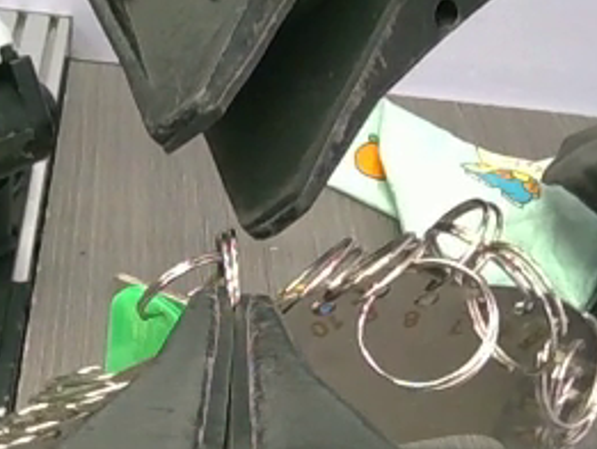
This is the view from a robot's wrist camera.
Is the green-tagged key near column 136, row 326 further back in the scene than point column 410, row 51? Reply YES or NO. NO.
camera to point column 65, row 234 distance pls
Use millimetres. Around 637 mm.
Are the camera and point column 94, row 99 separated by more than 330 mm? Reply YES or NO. YES.
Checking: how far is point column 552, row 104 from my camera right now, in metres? Around 0.963 m.
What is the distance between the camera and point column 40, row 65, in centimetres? Around 77.4 cm.
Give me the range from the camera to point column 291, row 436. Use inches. Around 3.4 in.
